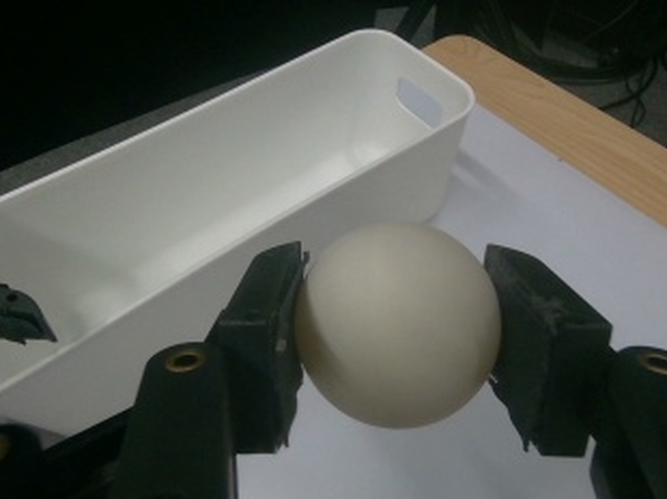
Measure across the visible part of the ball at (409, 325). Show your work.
True size ≈ 3.7 cm
Endpoints: (297, 325), (500, 325)
Size in the image = 500 − 297 = 203 px
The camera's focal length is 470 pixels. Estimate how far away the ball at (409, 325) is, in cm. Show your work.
Distance from the camera = focal length × true size ÷ size in the image = 470 × 3.7 ÷ 203 = 8.6 cm
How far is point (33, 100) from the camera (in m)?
1.07
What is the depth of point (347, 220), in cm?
24.8
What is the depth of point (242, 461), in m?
0.24
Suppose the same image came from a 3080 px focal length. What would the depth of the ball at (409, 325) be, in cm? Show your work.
Distance from the camera = focal length × true size ÷ size in the image = 3080 × 3.7 ÷ 203 = 56.1 cm
